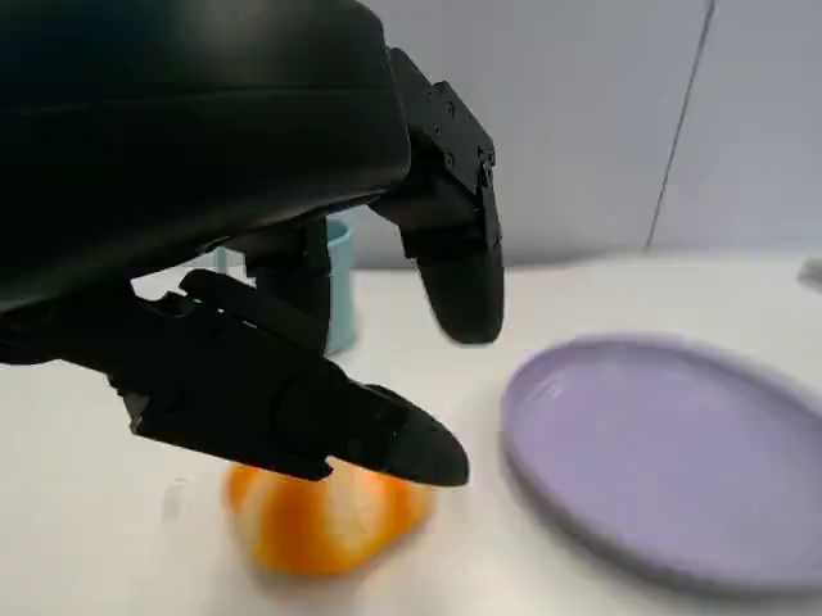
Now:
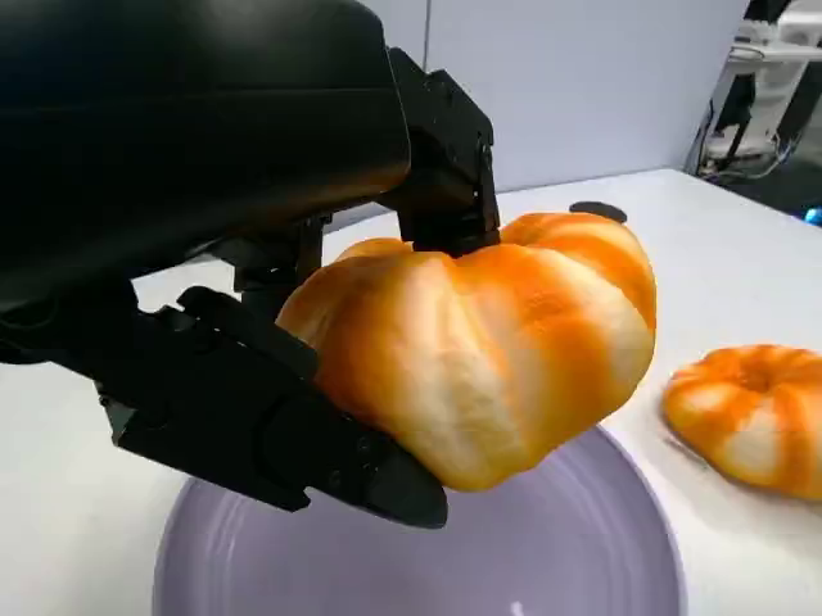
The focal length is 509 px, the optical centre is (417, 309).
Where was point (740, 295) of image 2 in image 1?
out of view
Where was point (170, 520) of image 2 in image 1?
[508, 387]
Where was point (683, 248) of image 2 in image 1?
out of view
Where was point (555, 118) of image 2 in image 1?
[795, 167]
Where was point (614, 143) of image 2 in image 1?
out of view
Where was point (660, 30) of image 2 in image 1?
out of view
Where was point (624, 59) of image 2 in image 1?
out of view
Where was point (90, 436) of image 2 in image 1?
[432, 348]
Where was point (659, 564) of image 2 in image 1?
out of view
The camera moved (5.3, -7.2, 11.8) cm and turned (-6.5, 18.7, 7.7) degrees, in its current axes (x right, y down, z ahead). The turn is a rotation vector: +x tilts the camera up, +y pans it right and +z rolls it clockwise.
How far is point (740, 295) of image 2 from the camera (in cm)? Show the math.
Match in image 1: out of view, so can't triangulate
Estimated depth ≈ 37.6 cm
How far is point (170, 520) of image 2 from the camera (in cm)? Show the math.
Match in image 1: (508, 387)
Lens distortion: small
Without the rotation = (508, 387) rotated by (6.5, -18.7, -7.7) degrees = (346, 326)
Parallax in y = 326 - 520 = -194 px
Pixels from centre = 326 - 309 = 17 px
Depth = (focal length · move down - pixels from centre · move ahead) / parallax = (509 · (-7.2) - 17 · 11.8) / (-194) = (-3664.8 - 200.6) / (-194) = -3865.4 / (-194) = 19.9 cm
